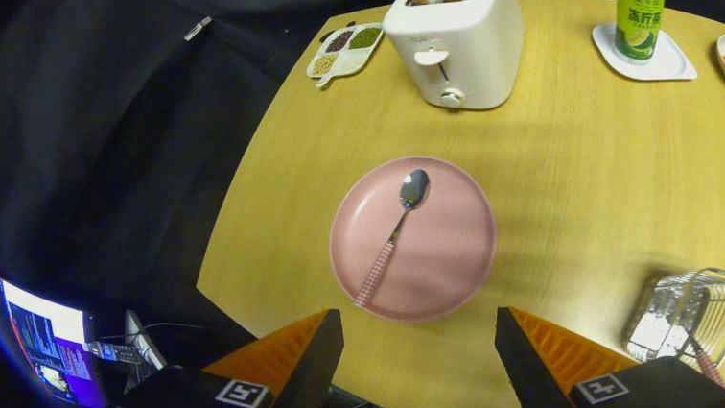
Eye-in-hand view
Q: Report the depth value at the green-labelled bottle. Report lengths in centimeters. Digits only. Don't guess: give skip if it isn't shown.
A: 17.5
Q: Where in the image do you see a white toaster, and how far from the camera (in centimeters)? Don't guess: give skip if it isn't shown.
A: [461, 43], 26.4 centimeters
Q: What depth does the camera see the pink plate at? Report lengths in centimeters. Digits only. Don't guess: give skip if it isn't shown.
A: 32.8
